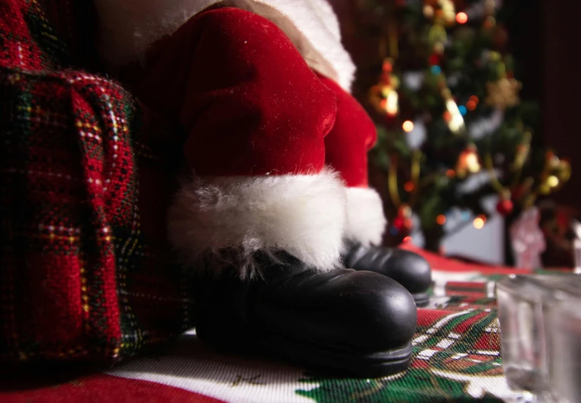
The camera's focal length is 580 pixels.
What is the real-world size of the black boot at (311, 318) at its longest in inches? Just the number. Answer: 3.0
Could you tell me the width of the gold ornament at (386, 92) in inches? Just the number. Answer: 1.1
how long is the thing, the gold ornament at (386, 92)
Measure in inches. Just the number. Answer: 2.2
